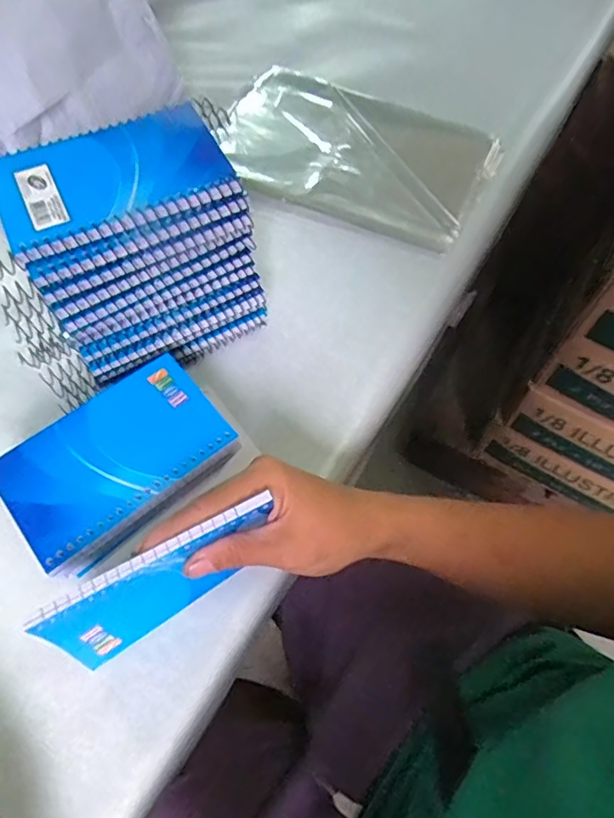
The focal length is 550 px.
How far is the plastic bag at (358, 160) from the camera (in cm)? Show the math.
Edge pixels: (227, 117), (477, 197)
True size ≈ 24.6 cm
Apparent size = sqrt((477 - 227)^2 + (197 - 117)^2) = 262 px
Depth = focal length * true size / apparent size = 550 * 24.6 / 262 = 51.6 cm
